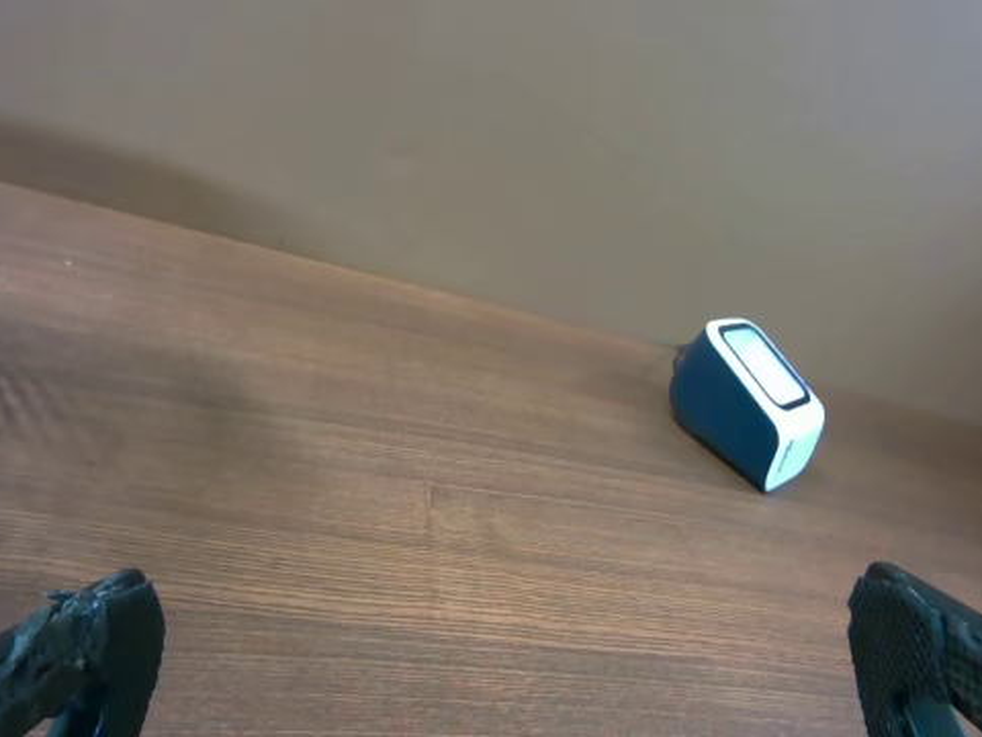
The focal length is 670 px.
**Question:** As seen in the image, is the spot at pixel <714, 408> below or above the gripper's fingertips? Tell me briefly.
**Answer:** The spot at pixel <714, 408> appears above the gripper's fingertips in the image.

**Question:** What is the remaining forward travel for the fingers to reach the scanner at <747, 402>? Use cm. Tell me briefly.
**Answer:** Around 36.7 cm forward.

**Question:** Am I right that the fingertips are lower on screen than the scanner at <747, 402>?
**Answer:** Yes.

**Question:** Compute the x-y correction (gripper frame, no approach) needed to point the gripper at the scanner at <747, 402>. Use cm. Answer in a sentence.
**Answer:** The gripper should go 18.0 cm right and 16.9 cm down.

